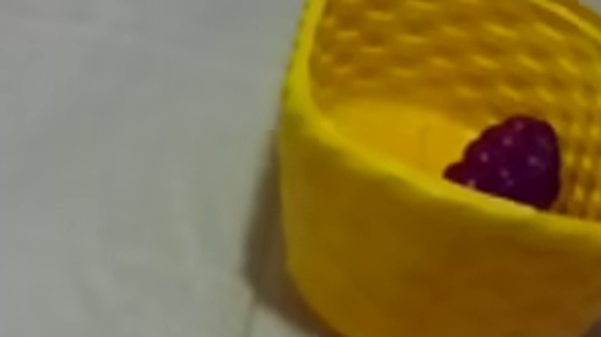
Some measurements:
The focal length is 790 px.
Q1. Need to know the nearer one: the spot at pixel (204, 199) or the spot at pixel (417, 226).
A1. The spot at pixel (417, 226)

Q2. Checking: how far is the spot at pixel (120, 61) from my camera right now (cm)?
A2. 46.7cm

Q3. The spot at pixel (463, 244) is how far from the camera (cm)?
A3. 26.8cm

